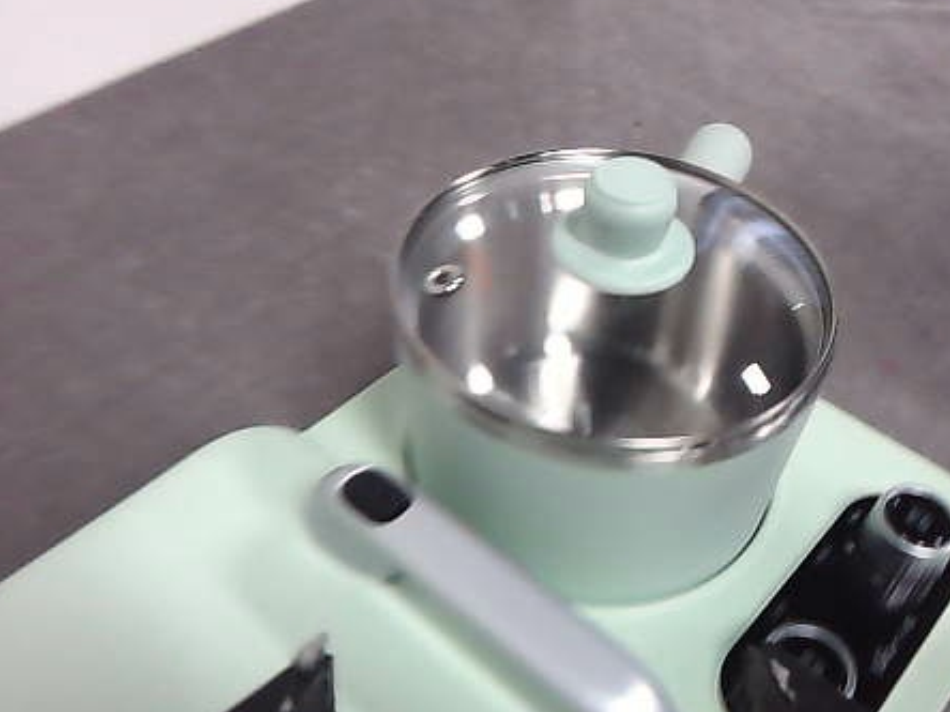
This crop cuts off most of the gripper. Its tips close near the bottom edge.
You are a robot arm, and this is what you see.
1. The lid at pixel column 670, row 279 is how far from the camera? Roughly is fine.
326 millimeters
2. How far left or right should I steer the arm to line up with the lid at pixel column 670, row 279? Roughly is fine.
Right: 42 millimeters
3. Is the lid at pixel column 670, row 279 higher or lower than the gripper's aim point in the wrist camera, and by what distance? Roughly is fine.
Up: 9 millimeters
